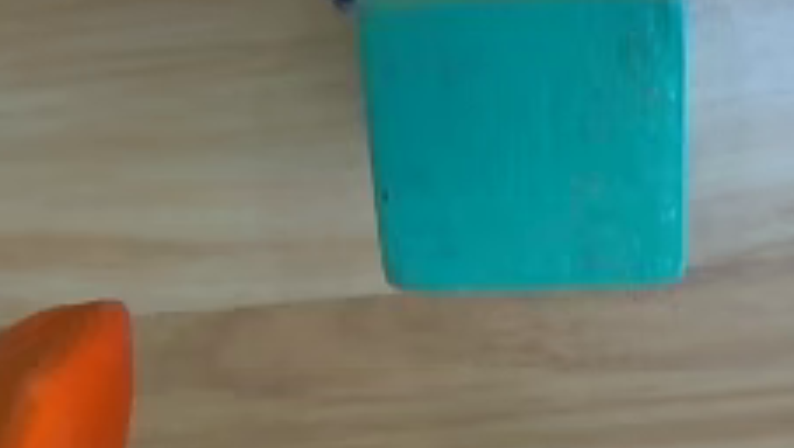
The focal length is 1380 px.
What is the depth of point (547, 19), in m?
0.164
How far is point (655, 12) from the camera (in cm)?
16.3
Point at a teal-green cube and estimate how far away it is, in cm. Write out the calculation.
Location: (529, 99)
Endpoints: (365, 108), (687, 92)
Size in pixels = sqrt((687 - 365)^2 + (108 - 92)^2) = 322 px
Physical size ≈ 3.9 cm
Depth = focal length * physical size / size in pixels = 1380 * 3.9 / 322 = 16.7 cm
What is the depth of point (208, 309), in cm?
23.8
